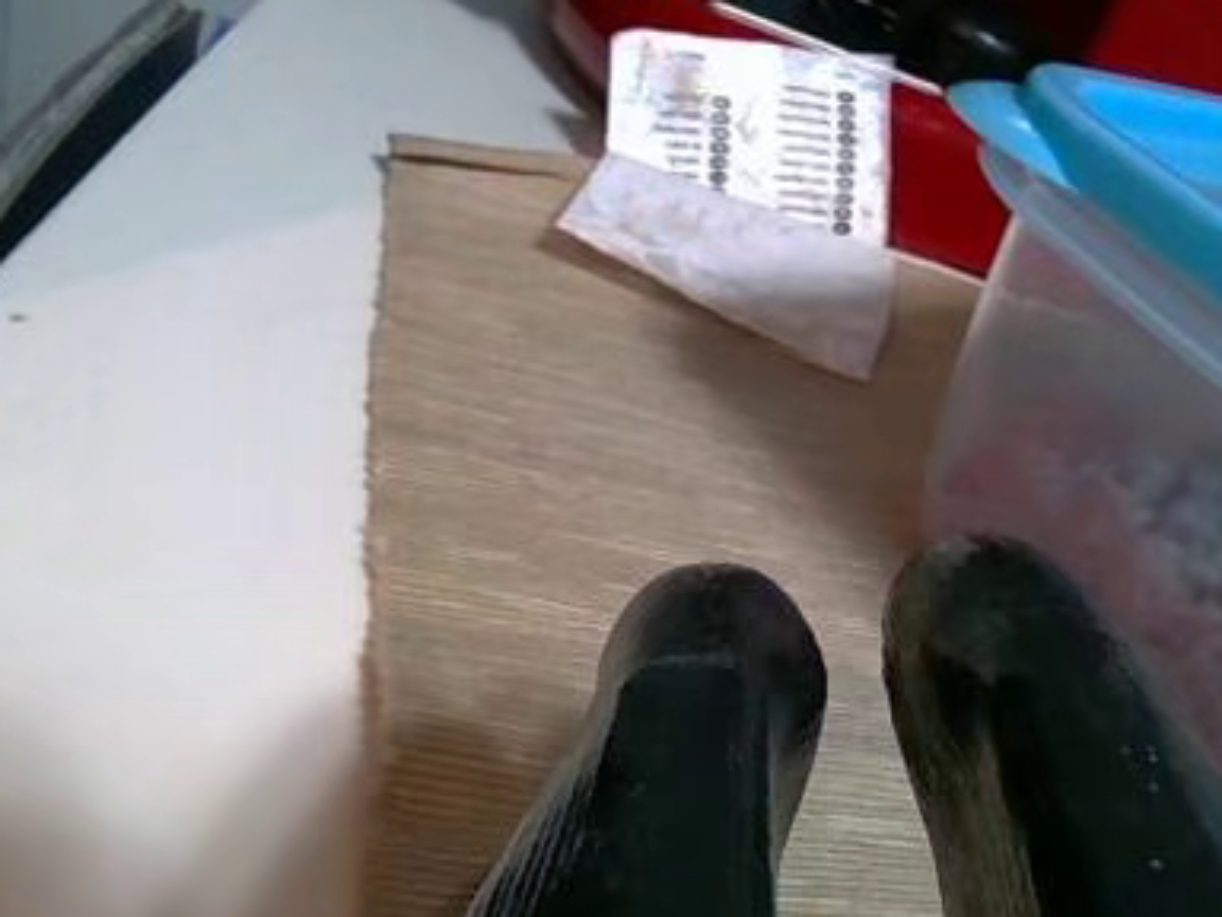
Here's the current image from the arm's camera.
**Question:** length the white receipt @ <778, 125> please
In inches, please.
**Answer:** 2.8

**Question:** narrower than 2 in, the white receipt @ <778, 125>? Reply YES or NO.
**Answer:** YES

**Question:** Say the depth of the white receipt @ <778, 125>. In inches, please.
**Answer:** 12.5

